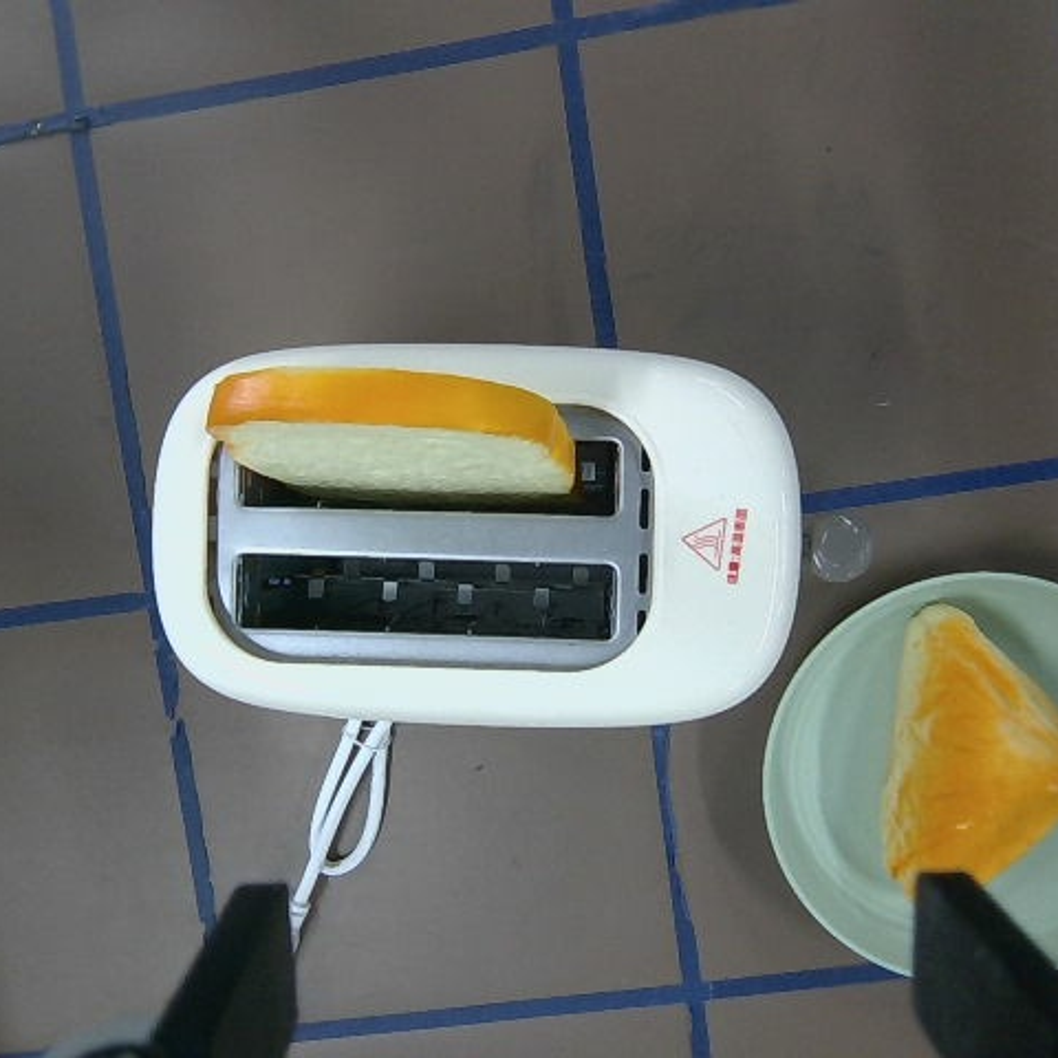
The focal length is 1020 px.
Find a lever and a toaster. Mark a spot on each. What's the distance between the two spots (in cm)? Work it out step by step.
Lever: pixel (838, 545), depth ≈ 35.2 cm
Toaster: pixel (470, 688), depth ≈ 34.3 cm
Difference across the image ≈ 13.5 cm
Depth difference = 35.2 - 34.3 = 0.9 cm
Straight-line distance = √(difference across the image² + depth difference²) = √(13.5² + 0.9²) = 13.5 cm
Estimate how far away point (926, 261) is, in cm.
48.4
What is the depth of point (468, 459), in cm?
30.2
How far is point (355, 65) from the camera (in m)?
0.49
